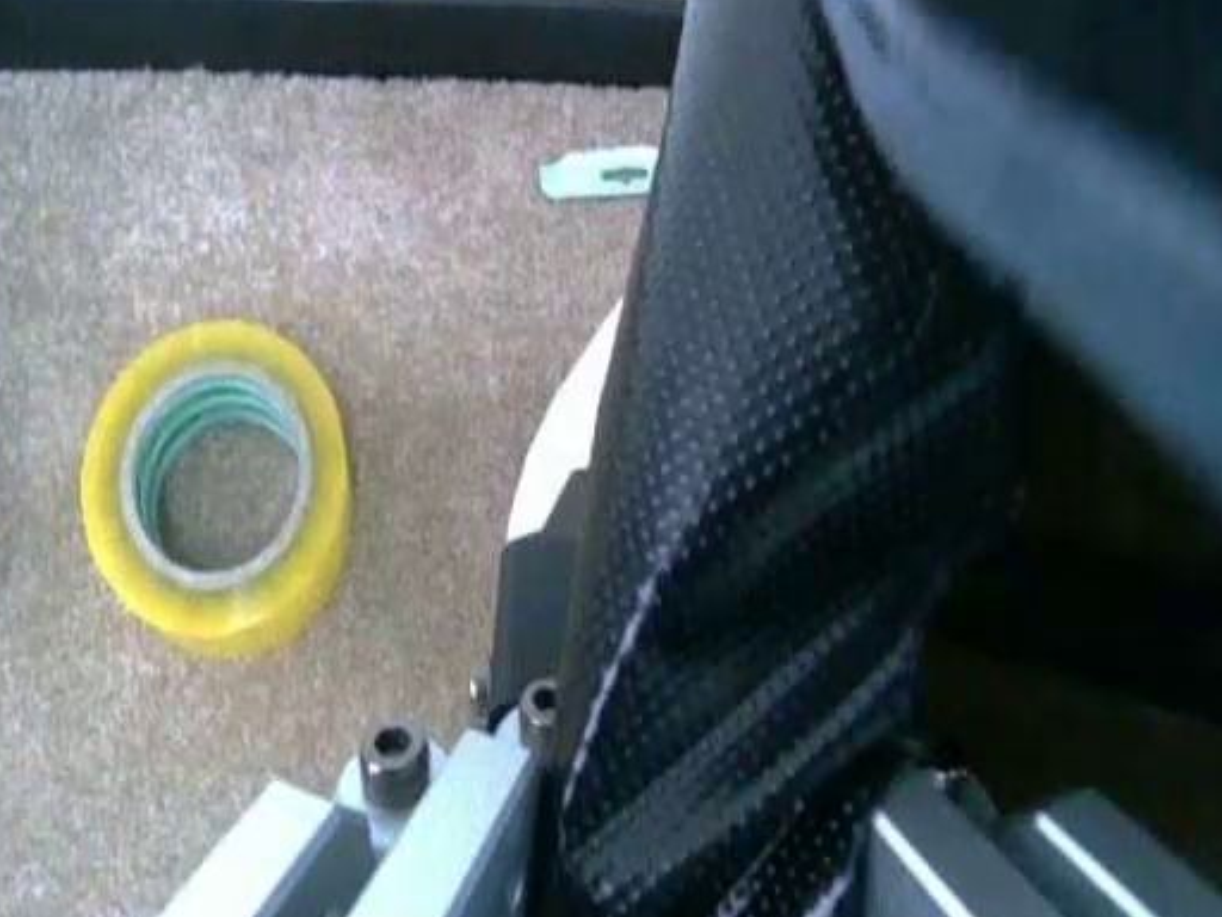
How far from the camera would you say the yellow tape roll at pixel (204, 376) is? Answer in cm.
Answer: 37.7 cm
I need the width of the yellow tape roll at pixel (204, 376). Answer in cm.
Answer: 12.1 cm
